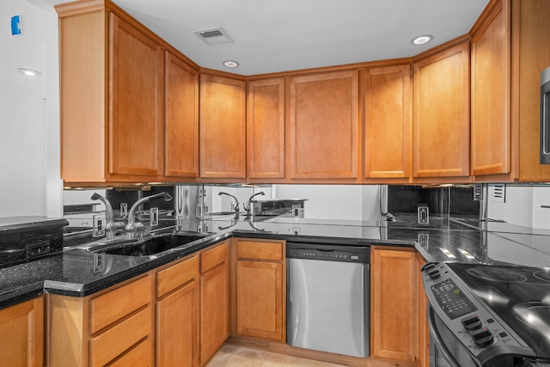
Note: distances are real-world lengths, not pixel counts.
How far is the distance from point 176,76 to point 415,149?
6.61 feet

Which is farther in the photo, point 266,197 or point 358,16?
point 266,197

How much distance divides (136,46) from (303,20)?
1.12 m

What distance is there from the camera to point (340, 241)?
2242 millimetres

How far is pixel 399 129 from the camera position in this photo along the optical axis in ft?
8.44

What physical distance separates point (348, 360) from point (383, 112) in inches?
77.0

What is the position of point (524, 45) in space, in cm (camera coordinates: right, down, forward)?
(130, -72, 161)

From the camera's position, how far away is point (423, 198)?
9.45 ft

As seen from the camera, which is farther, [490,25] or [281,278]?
[281,278]

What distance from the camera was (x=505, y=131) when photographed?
1688 millimetres

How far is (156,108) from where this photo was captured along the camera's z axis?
2.27m

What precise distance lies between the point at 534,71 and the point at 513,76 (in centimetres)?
9

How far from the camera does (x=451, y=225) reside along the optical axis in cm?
267

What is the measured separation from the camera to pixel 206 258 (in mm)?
2131

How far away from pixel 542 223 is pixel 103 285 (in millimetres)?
2661

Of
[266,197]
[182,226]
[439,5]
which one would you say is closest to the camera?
[439,5]

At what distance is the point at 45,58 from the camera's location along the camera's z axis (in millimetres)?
1891

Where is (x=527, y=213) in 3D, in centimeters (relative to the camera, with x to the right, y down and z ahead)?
(175, 21, 216)

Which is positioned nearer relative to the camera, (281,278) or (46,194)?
(46,194)

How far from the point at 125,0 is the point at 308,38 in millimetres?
1185

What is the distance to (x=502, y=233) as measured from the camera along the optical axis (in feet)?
7.72

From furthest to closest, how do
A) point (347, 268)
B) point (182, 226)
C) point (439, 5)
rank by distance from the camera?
point (182, 226), point (347, 268), point (439, 5)

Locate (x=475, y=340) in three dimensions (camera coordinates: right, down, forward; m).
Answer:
(0.60, 0.47, 0.93)
